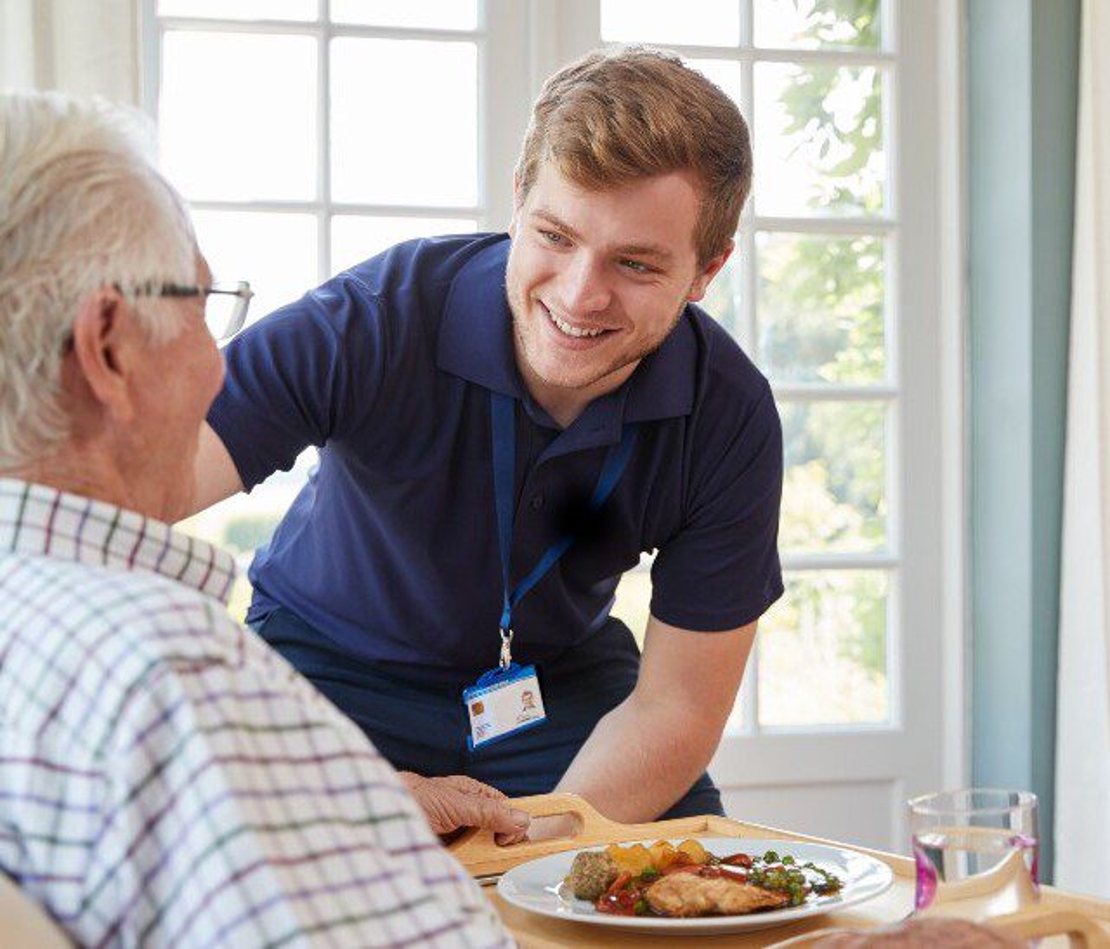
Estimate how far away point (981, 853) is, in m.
1.082
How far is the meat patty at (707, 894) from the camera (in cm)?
131.6
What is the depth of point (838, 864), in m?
1.405
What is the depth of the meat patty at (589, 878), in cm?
139.5
